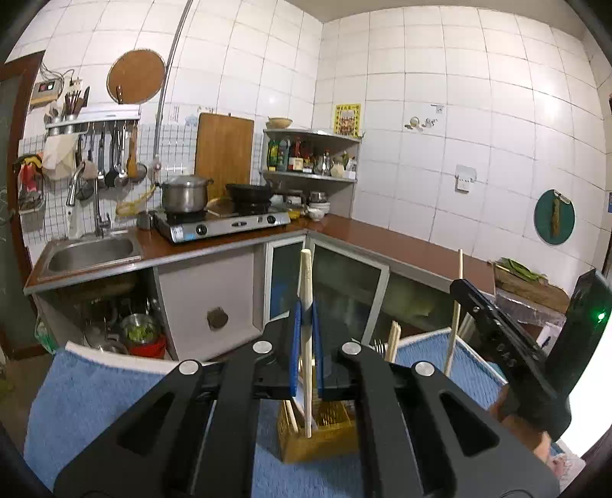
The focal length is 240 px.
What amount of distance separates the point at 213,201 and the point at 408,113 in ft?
4.923

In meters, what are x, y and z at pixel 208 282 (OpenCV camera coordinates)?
(-0.476, 0.187, 1.085)

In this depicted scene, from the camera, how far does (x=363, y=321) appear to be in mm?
1291

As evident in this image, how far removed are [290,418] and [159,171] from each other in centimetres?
136.9

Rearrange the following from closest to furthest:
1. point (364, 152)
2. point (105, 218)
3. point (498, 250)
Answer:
point (105, 218) < point (498, 250) < point (364, 152)

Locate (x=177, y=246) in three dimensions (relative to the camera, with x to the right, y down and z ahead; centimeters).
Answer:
(-56.1, 1.0, 93.1)

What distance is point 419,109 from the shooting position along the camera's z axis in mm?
1331

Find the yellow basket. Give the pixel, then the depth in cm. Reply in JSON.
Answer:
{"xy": [318, 441], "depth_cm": 21.0}

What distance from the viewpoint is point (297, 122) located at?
1.861 m

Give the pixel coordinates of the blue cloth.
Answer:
[96,398]

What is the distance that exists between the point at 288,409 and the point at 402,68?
6.597 feet

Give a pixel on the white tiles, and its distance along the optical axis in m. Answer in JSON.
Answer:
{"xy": [440, 115], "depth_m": 1.245}

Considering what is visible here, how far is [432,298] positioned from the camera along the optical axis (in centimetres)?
102.8

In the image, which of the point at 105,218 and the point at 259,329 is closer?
the point at 105,218

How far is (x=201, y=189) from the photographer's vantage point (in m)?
1.055

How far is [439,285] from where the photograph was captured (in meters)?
0.948

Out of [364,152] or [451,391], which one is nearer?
[451,391]

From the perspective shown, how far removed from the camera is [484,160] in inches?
43.98

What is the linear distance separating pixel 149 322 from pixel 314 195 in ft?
4.882

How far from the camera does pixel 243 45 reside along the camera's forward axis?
1.217m
